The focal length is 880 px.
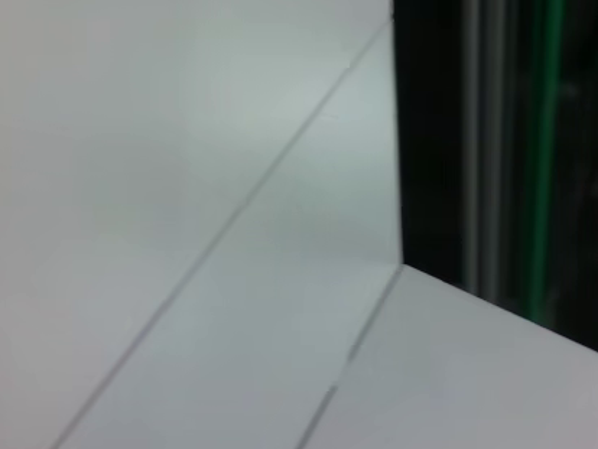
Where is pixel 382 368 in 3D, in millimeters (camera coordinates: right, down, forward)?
(96, 168, 1043)

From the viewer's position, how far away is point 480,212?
237.7 centimetres

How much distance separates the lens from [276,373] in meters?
0.881

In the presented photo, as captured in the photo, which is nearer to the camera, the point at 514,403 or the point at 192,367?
the point at 192,367

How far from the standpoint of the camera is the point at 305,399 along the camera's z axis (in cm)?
95.7

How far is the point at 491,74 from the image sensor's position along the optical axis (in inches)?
83.03

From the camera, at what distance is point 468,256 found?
2.488m

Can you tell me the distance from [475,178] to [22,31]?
1929mm

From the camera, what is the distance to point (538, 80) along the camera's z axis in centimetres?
216.5

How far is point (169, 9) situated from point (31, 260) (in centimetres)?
18.9

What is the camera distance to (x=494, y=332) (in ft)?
3.617

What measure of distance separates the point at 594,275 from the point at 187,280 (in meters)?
2.353

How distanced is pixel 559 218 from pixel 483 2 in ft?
2.559

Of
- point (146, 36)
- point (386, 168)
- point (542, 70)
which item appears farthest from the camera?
point (542, 70)

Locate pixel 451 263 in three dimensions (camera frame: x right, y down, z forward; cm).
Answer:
(43.9, 11.2, 258.5)

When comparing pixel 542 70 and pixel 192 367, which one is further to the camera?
pixel 542 70

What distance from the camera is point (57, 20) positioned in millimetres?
485
